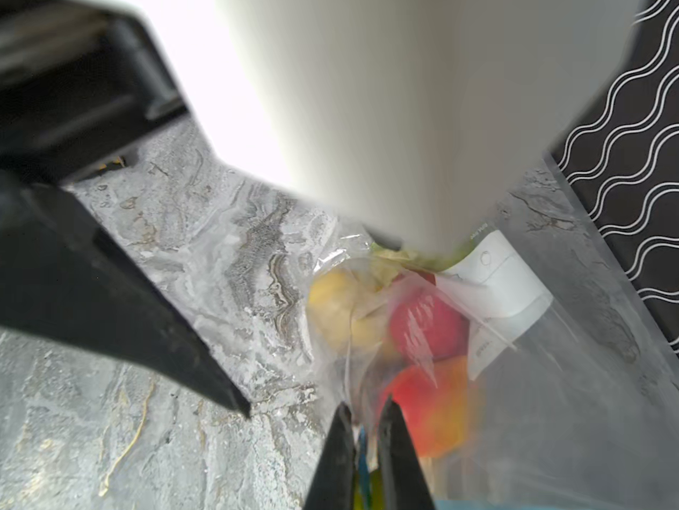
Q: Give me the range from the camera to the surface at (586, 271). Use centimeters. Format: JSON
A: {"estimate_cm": 39.4}
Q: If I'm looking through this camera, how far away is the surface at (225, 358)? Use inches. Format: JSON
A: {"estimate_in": 12.5}
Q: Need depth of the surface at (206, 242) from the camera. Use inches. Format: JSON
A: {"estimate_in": 14.3}
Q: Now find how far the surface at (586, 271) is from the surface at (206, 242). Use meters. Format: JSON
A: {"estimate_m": 0.413}
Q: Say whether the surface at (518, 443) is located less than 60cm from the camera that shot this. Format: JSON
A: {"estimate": true}
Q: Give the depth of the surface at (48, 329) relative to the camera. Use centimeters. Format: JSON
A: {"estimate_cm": 7.5}
